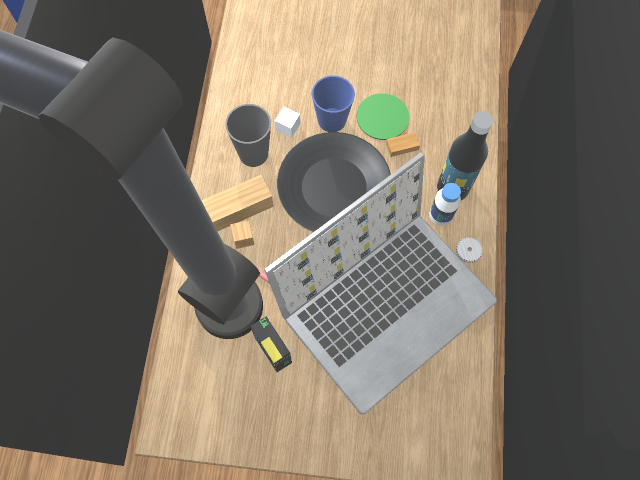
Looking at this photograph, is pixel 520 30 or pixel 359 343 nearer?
pixel 359 343

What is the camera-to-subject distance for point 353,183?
3.983ft

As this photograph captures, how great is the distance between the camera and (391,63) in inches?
51.69

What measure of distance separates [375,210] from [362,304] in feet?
0.574

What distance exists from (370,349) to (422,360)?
0.086 metres

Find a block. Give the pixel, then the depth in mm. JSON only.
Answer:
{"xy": [242, 234], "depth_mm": 1142}

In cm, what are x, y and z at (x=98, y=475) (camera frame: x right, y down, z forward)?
(-59.6, 63.4, 179.7)

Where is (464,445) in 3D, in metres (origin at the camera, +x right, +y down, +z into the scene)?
(0.228, 0.325, 1.055)

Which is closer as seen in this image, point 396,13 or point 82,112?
point 82,112

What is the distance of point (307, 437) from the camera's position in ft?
3.471

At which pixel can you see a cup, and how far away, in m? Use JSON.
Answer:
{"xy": [332, 99], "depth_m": 1.249}

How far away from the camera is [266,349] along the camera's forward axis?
1022 millimetres

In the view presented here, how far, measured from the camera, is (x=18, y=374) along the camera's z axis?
1134mm

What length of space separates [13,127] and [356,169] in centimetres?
57.5

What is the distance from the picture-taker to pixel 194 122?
217.9 cm

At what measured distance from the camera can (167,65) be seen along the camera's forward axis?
1.808 meters

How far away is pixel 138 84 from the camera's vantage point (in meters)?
0.571

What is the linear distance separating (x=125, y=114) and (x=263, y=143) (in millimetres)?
590

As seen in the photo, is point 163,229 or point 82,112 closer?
point 82,112
